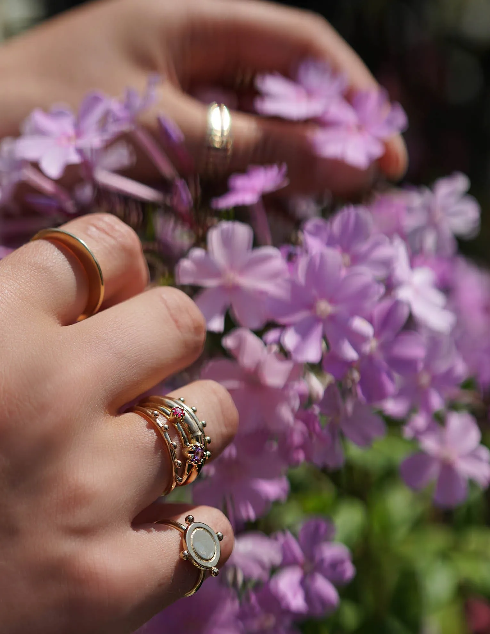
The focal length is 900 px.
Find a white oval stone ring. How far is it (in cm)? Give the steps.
Position in the image: (198, 547)
Opposite edges: (187, 516), (213, 576)
Span in the image = sqrt((213 - 187)**2 + (576 - 516)**2) = 65 px
Physical span ~ 1.3 cm
Depth = focal length * physical span / span in the image = 900 * 1.3 / 65 = 18.0 cm
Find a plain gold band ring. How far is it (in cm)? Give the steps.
Position in the image: (85, 263)
Opposite edges: (58, 229), (101, 303)
Span in the image = sqrt((101 - 58)**2 + (303 - 229)**2) = 86 px
Physical span ~ 1.8 cm
Depth = focal length * physical span / span in the image = 900 * 1.8 / 86 = 18.8 cm
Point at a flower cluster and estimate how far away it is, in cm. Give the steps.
Position in the image: (332, 113)
Opposite edges: (256, 78), (388, 137)
Span in the image = sqrt((388 - 256)**2 + (137 - 78)**2) = 145 px
Physical span ~ 3.8 cm
Depth = focal length * physical span / span in the image = 900 * 3.8 / 145 = 23.6 cm
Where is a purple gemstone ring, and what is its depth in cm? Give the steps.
Position in the image: (183, 433)
Opposite edges: (166, 396), (200, 472)
Span in the image = sqrt((200 - 166)**2 + (472 - 396)**2) = 83 px
Physical span ~ 1.7 cm
Depth = focal length * physical span / span in the image = 900 * 1.7 / 83 = 18.4 cm
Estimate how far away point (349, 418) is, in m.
0.20
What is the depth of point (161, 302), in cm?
19.1
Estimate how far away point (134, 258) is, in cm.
19.8
